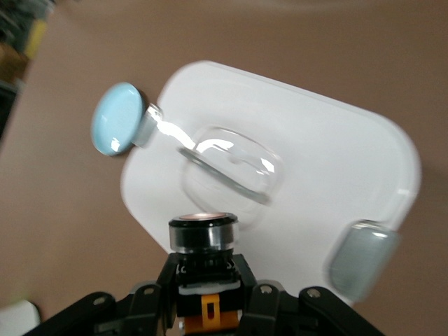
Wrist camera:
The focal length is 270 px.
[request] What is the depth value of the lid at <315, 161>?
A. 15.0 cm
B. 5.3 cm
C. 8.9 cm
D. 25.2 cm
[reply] D.
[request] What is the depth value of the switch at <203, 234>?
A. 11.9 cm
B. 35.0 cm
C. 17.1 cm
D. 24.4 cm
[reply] A.
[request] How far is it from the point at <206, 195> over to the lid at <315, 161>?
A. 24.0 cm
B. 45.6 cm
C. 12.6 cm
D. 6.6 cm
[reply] C.
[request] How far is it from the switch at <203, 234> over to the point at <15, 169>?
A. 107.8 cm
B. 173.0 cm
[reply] A.
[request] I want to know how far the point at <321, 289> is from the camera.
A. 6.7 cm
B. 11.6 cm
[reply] B.
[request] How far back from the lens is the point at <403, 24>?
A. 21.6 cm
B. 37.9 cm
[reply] B.
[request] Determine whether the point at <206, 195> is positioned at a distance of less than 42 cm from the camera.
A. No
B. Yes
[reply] B.
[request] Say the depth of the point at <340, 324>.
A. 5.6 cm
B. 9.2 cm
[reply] B.
